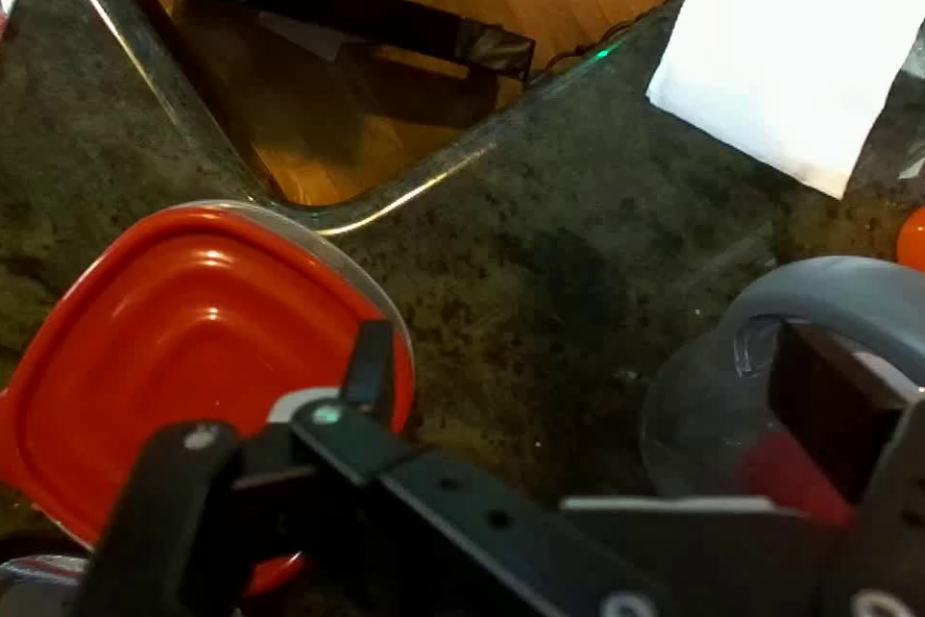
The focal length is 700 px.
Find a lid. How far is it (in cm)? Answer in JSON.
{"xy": [205, 322], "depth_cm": 31.2}
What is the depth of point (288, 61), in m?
1.089
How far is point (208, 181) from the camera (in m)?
0.389
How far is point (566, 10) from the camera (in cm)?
112.7
